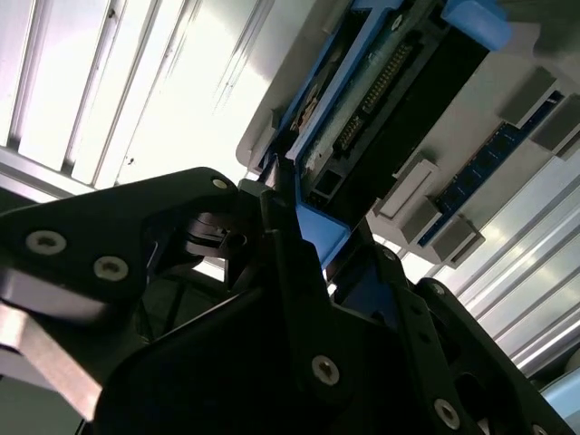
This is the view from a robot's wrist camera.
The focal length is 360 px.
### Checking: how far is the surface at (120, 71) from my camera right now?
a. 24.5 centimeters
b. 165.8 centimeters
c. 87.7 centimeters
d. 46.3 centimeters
a. 24.5 centimeters

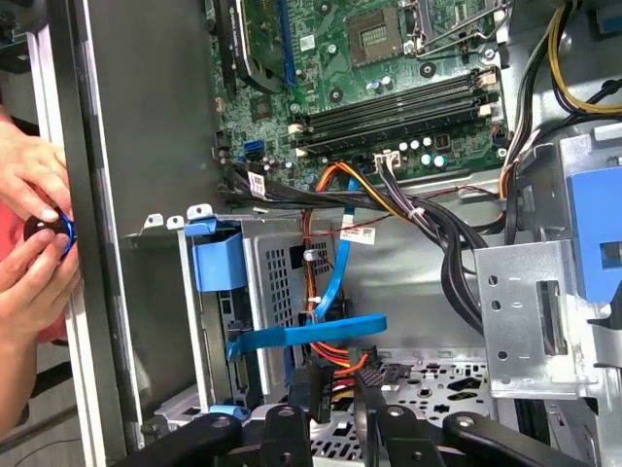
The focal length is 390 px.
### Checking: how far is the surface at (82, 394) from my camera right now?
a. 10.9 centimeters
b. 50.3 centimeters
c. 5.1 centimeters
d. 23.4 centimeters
b. 50.3 centimeters

